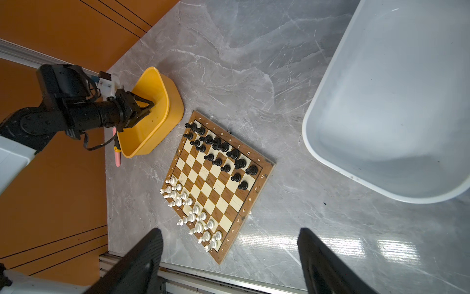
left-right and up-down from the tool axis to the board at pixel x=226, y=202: left by 5 mm and down by 180 mm
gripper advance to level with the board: 200 mm
